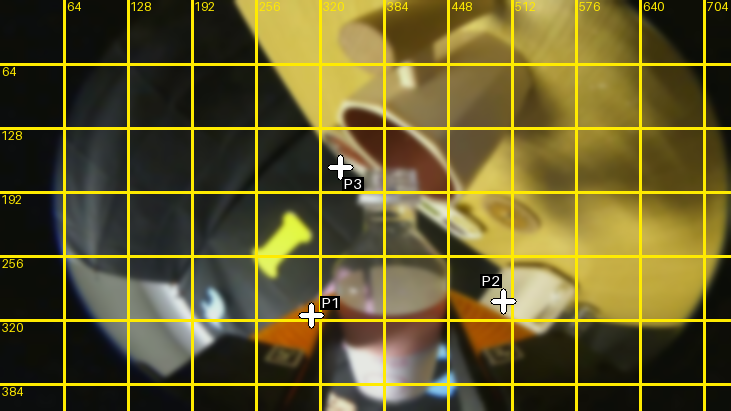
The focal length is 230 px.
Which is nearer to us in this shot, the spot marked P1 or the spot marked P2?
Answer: The spot marked P1.
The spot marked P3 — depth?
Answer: 0.863 metres.
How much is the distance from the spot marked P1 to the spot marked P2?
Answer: 0.390 metres.
